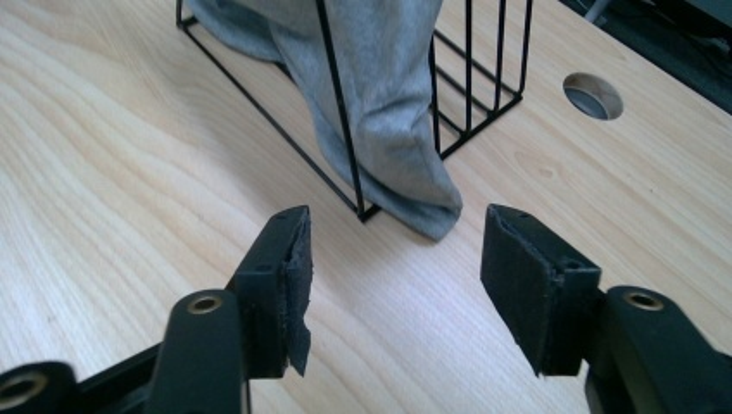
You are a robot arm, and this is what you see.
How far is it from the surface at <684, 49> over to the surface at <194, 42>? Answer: 1943 millimeters
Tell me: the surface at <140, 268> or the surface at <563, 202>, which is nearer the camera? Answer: the surface at <140, 268>
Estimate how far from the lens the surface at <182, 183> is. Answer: 205 millimeters
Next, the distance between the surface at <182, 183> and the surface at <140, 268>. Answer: 50 millimeters
